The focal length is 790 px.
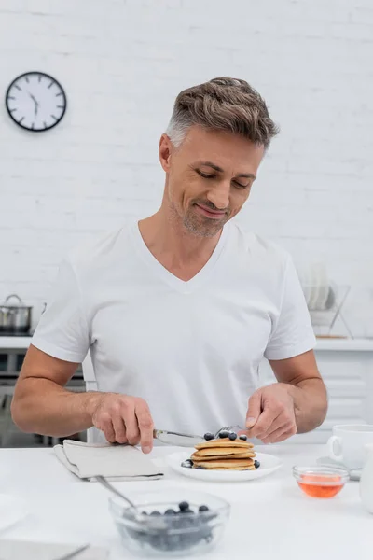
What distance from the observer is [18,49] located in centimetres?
387

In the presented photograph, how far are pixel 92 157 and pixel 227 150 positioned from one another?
2.26 m

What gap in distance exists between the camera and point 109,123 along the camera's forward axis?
3924 mm

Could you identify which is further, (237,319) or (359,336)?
(359,336)

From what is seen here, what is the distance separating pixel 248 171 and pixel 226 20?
2521mm

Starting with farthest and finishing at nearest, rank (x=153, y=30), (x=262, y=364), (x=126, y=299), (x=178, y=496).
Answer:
(x=153, y=30) > (x=262, y=364) > (x=126, y=299) > (x=178, y=496)

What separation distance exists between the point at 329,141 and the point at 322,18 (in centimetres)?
65

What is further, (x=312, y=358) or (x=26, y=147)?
(x=26, y=147)

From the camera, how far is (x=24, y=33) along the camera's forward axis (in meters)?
3.87

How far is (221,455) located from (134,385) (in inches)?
19.1

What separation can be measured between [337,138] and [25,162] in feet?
5.31

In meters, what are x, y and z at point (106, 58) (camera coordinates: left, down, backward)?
(0.40, -1.10, -3.93)

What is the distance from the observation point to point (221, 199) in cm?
175

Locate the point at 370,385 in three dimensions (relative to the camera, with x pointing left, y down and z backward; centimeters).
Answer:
(-83, 47, -353)

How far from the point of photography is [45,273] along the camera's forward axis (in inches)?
152

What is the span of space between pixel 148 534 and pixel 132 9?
346 cm

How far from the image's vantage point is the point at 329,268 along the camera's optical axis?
13.6ft

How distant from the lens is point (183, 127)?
1811mm

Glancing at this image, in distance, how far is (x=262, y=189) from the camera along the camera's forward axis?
408cm

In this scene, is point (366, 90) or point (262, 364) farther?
point (366, 90)

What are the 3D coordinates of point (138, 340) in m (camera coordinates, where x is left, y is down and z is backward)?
(0.11, 0.14, -1.83)

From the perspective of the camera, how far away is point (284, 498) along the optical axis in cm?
124

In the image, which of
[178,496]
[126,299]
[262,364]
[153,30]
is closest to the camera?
[178,496]
